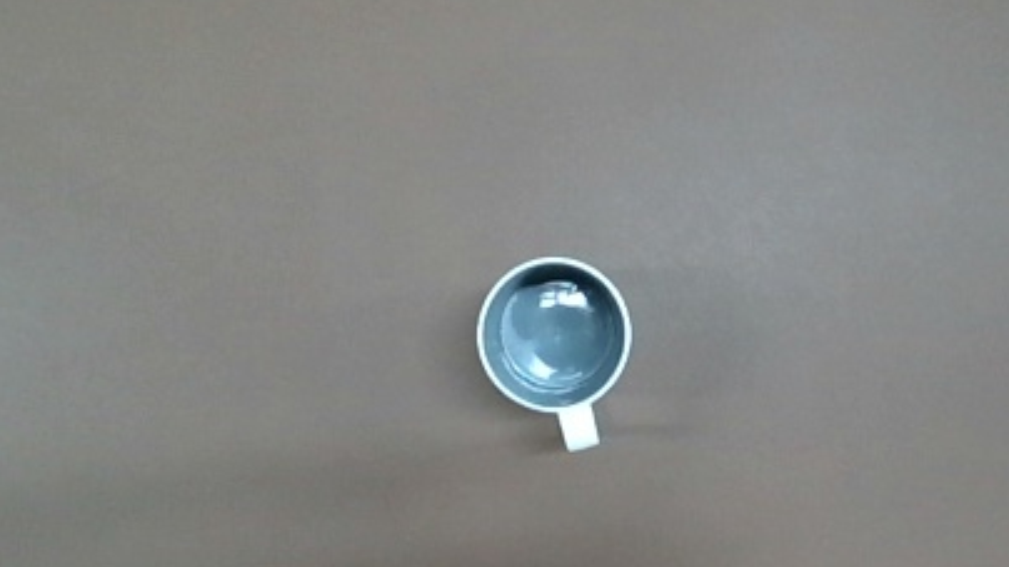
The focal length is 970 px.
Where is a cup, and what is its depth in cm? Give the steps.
Position in the image: (553, 323)
Edges: (528, 409), (579, 263)
Size in the image = √((579 - 528)² + (409 - 263)²) = 155 px
Physical size ≈ 9.0 cm
Depth = focal length · physical size / size in the image = 970 · 9.0 / 155 = 56.3 cm
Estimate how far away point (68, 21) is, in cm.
59.0
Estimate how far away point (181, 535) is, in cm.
61.8
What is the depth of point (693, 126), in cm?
59.9
